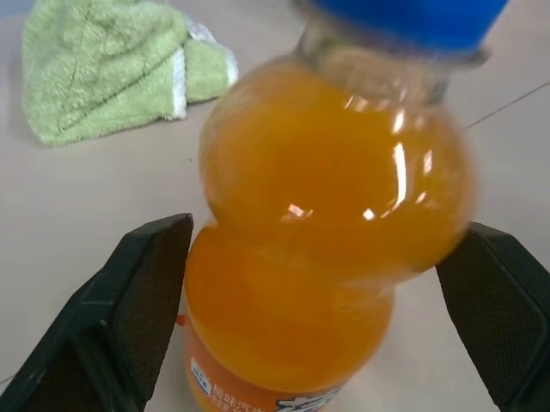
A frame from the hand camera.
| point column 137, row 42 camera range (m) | 0.229 |
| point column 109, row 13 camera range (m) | 0.218 |
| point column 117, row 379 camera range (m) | 0.062 |
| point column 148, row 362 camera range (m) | 0.070 |
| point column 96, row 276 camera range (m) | 0.064 |
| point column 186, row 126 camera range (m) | 0.235 |
